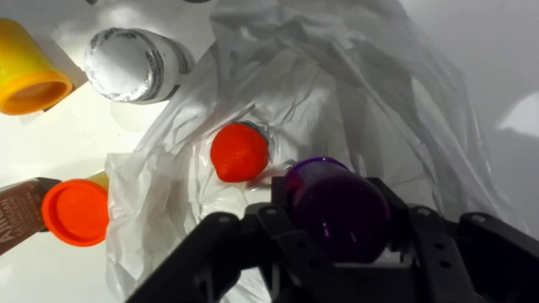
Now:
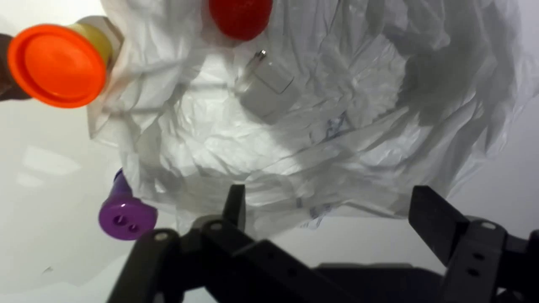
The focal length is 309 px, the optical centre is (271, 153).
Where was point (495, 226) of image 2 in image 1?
on the gripper
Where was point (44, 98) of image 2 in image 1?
[64, 238]
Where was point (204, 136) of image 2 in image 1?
hidden
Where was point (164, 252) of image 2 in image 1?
on the gripper
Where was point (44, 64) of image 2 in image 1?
[69, 209]
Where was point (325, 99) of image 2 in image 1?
hidden
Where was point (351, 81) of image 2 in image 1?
hidden
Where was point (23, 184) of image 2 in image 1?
out of view
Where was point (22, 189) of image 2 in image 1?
out of view
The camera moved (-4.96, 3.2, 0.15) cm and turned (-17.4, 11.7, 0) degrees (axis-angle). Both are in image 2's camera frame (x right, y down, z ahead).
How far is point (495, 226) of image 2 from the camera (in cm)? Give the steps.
Same point in image 1: it moves with the camera, so can't triangulate
Depth by eye ~ 11.4 cm
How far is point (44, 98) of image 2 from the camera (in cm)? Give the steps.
Same point in image 1: (64, 238)
Lens distortion: small
With the camera's turn undone = (64, 238) rotated by (17.4, -11.7, 0) degrees = (-32, 148)
Parallax in x = -32 - 44 = -76 px
Pixels from centre = -32 - 271 = -303 px
Depth = (focal length * move right - pixels from centre * move ahead) / parallax = (309 * (-4.96) - (-303) * 0.15) / (-76) = (-1532.64 - (-45.45)) / (-76) = -1487.19 / (-76) = 19.6 cm
